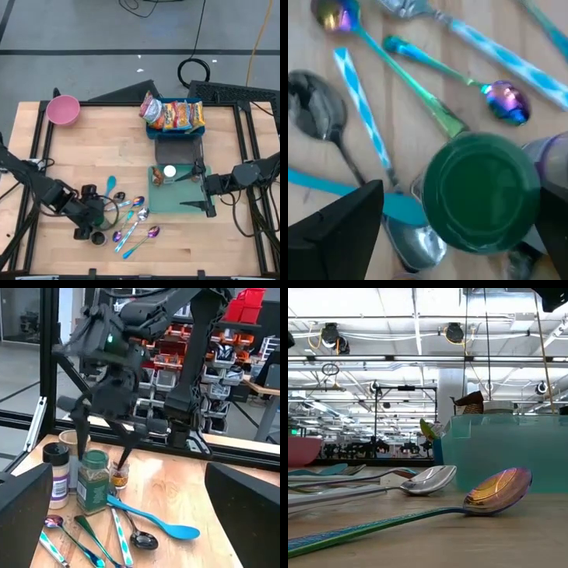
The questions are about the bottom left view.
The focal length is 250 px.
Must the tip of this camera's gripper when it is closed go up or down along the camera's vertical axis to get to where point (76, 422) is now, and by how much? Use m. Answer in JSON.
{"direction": "up", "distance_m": 0.028}

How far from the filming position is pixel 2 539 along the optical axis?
0.200 ft

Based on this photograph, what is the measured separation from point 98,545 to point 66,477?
121mm

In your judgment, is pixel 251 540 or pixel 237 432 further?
pixel 237 432

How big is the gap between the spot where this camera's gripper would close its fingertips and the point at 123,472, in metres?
0.405

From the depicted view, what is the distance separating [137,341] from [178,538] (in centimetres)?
32.1

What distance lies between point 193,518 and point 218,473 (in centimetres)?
40.8

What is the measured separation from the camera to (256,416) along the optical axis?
148.04 inches

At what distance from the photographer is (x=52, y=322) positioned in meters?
0.571

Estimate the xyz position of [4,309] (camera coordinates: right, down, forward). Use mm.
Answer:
(-3035, -2683, 5294)

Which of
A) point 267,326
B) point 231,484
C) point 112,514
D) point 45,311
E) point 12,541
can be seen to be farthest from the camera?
point 267,326

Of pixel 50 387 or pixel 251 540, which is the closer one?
pixel 251 540

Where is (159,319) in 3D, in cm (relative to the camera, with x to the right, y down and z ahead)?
(2.9, -17.0, 40.4)

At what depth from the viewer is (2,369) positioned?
13.784 ft

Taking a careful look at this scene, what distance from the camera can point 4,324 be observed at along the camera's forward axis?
539.9 cm

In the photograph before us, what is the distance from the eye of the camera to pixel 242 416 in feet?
12.056

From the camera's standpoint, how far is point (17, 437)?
2295 mm

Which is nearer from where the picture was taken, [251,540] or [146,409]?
[251,540]

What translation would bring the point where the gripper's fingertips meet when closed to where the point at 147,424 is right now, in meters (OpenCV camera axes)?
(0.015, -0.024, 0.290)

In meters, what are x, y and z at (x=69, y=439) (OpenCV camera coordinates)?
(-0.131, 0.021, 0.457)

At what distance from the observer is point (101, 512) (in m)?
0.444

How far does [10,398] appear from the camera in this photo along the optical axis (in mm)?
3082

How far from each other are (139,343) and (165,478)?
310 mm

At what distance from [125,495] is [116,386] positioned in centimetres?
23.3

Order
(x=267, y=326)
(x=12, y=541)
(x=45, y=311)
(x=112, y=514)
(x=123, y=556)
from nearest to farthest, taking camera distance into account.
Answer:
(x=12, y=541), (x=123, y=556), (x=112, y=514), (x=45, y=311), (x=267, y=326)

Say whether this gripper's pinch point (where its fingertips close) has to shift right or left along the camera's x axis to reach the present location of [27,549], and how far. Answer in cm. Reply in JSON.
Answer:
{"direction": "left", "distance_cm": 3.1}

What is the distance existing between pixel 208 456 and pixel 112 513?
341mm
